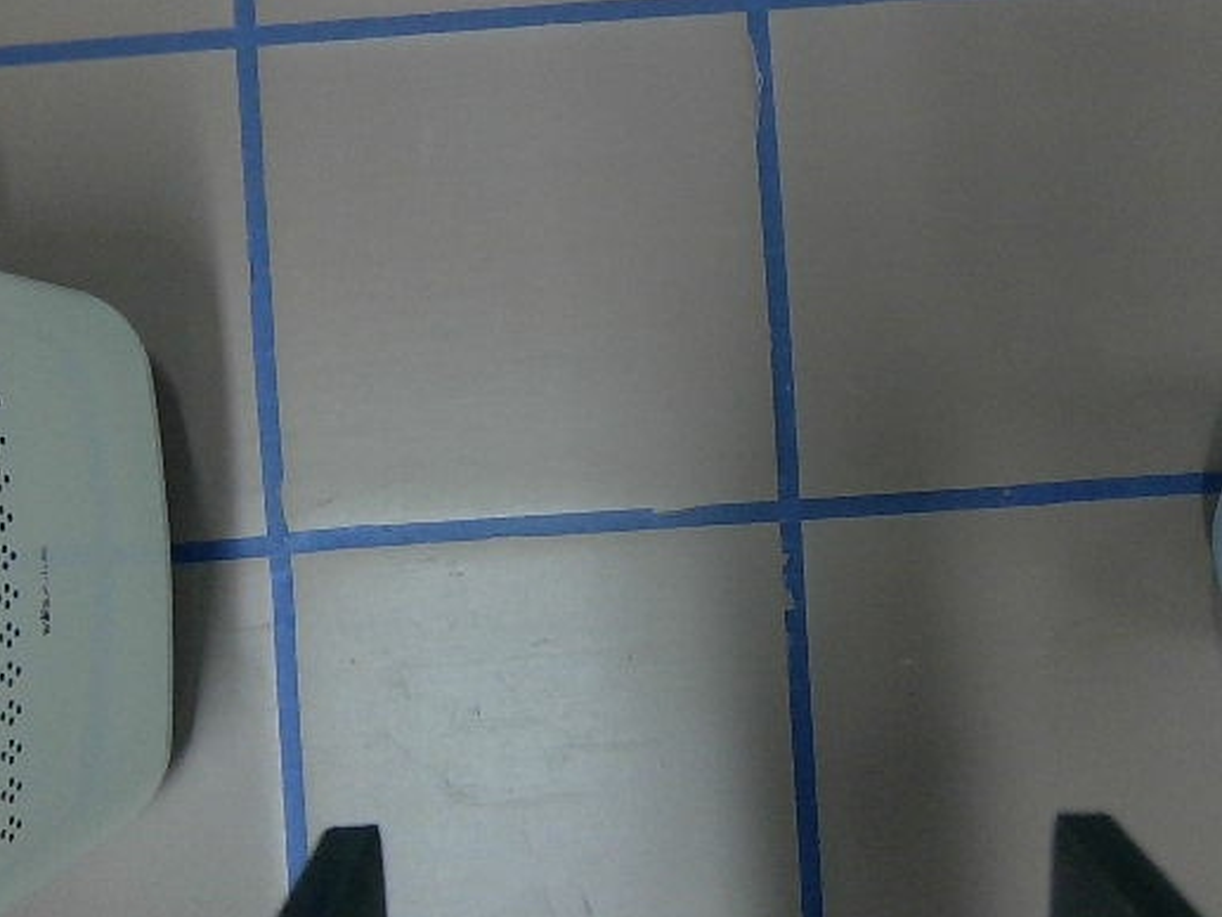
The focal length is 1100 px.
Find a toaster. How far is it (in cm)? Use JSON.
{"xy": [29, 636], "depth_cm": 39.1}
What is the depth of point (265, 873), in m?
0.520
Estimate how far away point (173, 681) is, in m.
0.520
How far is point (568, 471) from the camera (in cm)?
51.6
